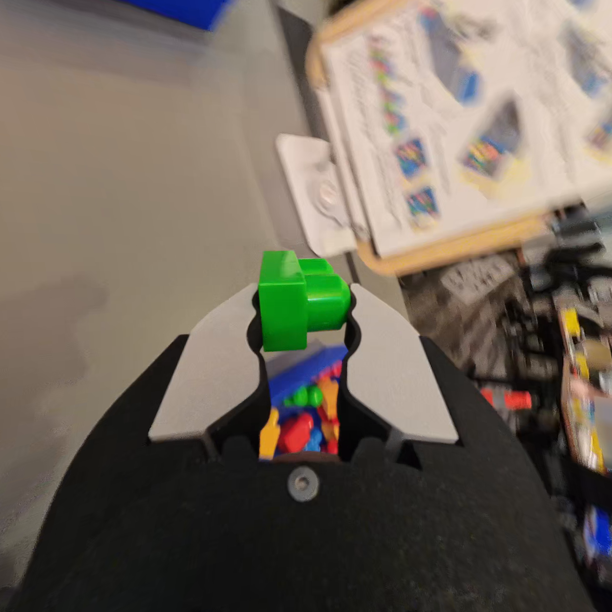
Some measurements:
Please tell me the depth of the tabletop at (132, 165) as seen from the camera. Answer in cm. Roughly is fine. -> 30 cm
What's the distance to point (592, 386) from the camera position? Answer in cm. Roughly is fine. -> 206 cm
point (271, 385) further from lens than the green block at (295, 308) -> Yes
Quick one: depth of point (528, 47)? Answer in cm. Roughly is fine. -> 29 cm
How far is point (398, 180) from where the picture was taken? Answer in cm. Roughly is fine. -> 35 cm
